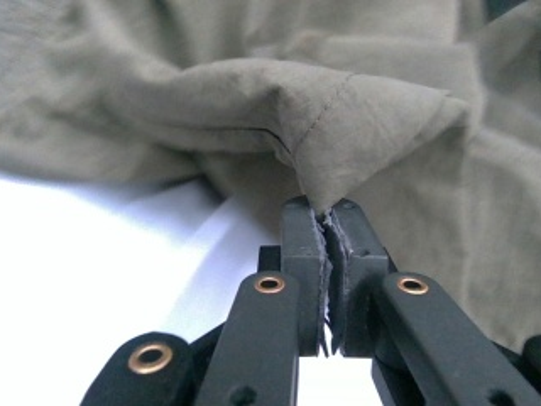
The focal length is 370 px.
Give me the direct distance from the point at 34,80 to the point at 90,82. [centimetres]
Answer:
Looks like 2.9 centimetres.
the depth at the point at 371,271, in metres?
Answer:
It's about 0.077 metres away.
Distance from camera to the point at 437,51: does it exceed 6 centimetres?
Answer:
Yep
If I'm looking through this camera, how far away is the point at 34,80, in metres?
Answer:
The camera is 0.180 metres from the point at 34,80.
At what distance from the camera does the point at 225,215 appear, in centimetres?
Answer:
It's roughly 16.4 centimetres from the lens.
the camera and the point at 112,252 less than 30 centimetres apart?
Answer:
Yep
